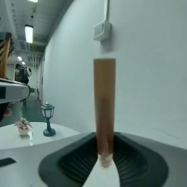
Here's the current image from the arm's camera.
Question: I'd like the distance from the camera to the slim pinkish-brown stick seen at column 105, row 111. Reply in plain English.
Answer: Relative to the camera, the slim pinkish-brown stick seen at column 105, row 111 sits at a depth of 7.7 centimeters.

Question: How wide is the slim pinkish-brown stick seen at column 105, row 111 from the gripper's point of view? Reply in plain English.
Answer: Measured across, the slim pinkish-brown stick seen at column 105, row 111 comes to 1.6 centimeters.

